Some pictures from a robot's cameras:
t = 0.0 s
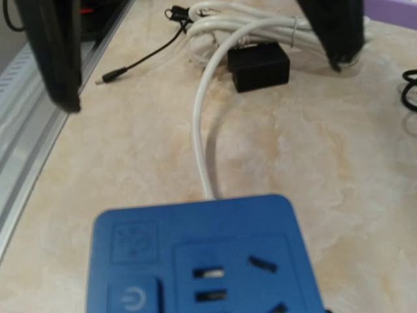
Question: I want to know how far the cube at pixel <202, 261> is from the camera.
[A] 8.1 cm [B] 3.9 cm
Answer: A

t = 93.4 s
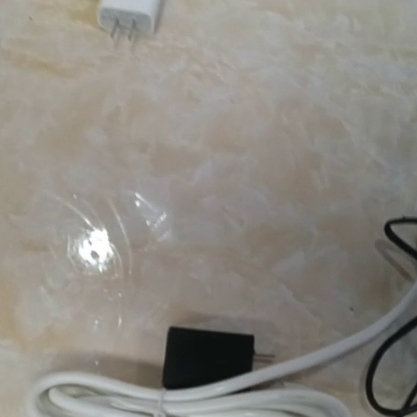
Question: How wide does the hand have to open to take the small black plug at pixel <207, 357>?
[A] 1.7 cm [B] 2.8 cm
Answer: B

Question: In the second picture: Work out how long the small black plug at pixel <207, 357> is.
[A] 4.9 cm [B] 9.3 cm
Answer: A

